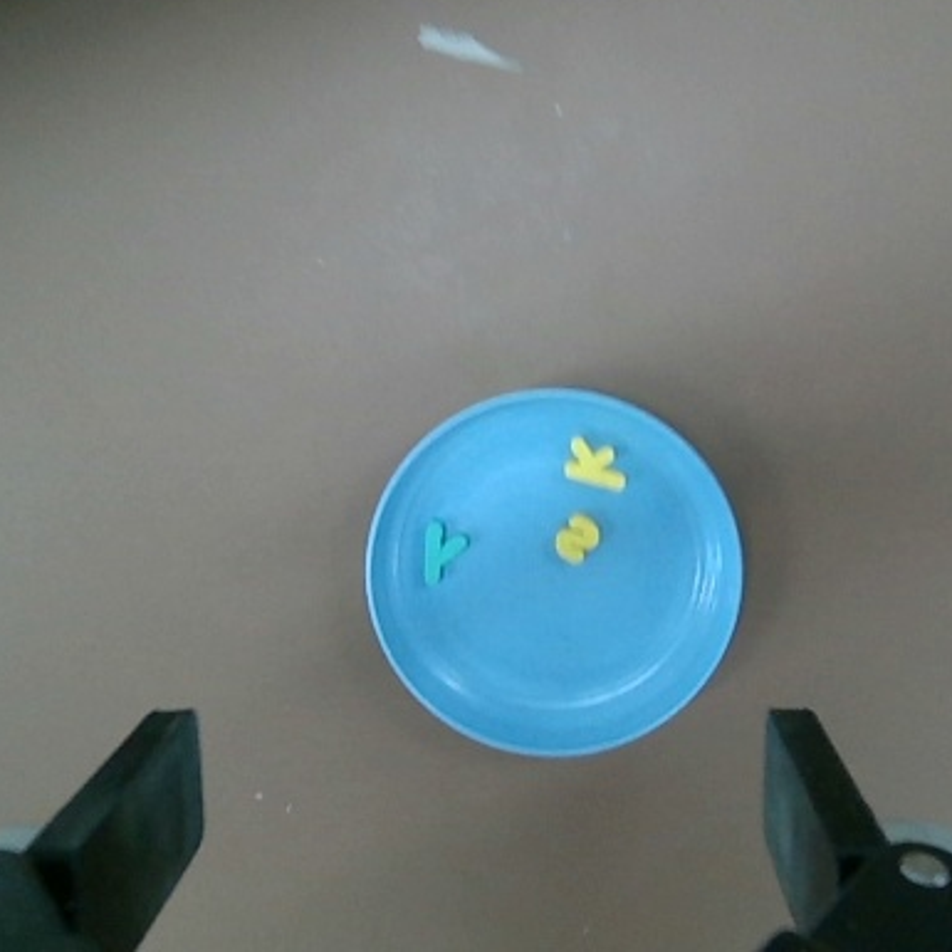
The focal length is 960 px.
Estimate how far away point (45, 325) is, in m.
0.520
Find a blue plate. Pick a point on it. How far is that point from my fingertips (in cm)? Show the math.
Where the fingertips would meet: at (486, 731), depth ≈ 16.4 cm
Blue plate: at (542, 654), depth ≈ 52.4 cm
Forward = object depth - fingertip depth = 52.4 - 16.4 = 36.0 cm
Right of the fingertips ≈ 0.8 cm
Down from the fingertips ≈ 9.4 cm
Straight-line distance = √(forward² + right² + down²) = √(36.0² + 0.8² + 9.4²) = 37.2 cm
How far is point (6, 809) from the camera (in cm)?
54.3
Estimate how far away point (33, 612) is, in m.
0.534
